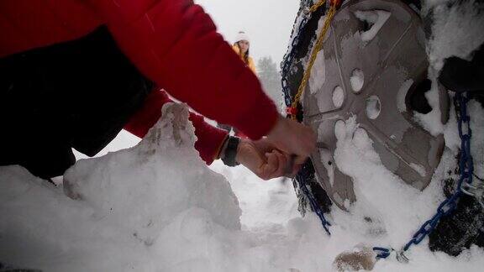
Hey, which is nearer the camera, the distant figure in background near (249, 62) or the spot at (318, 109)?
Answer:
The spot at (318, 109)
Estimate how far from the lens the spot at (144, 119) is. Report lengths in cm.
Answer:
114.0 centimetres
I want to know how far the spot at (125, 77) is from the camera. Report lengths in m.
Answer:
0.959 metres
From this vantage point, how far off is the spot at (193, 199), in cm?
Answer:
82.9 centimetres
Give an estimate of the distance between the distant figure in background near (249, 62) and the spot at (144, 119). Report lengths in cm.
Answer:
306.2 centimetres
